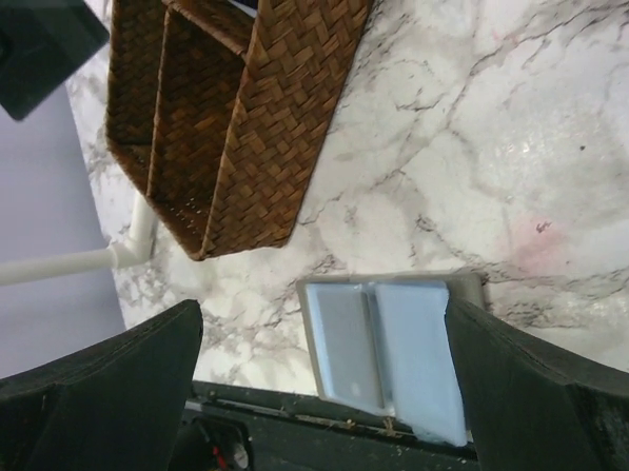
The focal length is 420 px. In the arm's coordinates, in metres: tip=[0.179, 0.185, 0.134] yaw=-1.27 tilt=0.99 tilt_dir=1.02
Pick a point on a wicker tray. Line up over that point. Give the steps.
Wicker tray: pixel (223, 97)
Spot straight below the gripper: (481, 259)
Gap right in the image ≈ -0.205 m
Gap up in the image ≈ 0.111 m
Image right, in the arm's axes = (cos(yaw), sin(yaw)) = (cos(-1.27), sin(-1.27)) = (0.296, -0.955)
Image up, in the arm's axes = (-sin(yaw), cos(yaw)) = (0.955, 0.296)
Move = gap right × image right + gap up × image up = -0.205 × (0.296, -0.955) + 0.111 × (0.955, 0.296) = (0.045, 0.229) m
Goal = tip + move = (0.179, 0.185) + (0.045, 0.229) = (0.224, 0.414) m
Distance to move = √(0.045² + 0.229²) = 0.233 m
Lined up to begin with (within 0.02 m)? 0.233 ≥ 0.02, so no
